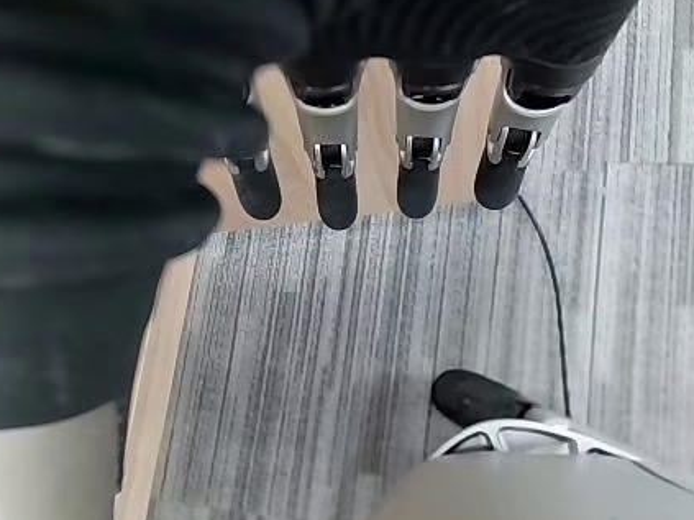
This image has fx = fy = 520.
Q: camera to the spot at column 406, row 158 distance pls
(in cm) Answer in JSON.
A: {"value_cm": 17.9}
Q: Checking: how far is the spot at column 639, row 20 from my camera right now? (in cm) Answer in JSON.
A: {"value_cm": 72.4}
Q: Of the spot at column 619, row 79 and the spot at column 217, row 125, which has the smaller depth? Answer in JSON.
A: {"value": "spot at column 217, row 125"}
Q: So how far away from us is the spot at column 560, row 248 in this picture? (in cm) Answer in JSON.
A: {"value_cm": 64.2}
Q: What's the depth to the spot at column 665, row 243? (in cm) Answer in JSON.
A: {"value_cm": 62.8}
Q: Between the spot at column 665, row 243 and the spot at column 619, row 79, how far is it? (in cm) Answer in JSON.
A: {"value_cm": 22.1}
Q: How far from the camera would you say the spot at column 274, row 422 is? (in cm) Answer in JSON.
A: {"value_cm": 61.6}
